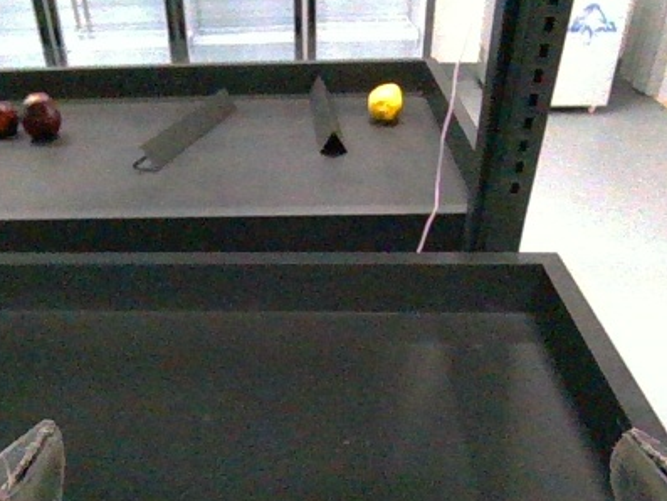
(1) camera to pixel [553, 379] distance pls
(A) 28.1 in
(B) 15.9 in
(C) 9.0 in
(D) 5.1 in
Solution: A
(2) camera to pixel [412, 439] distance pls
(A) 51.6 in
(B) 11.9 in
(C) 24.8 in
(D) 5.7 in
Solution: C
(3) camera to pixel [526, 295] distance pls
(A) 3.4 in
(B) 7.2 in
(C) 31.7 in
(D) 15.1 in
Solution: C
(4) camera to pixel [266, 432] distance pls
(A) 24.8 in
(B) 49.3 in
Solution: A
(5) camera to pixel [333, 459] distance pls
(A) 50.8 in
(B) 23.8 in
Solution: B
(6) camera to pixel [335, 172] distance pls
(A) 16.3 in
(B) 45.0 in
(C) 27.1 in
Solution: B
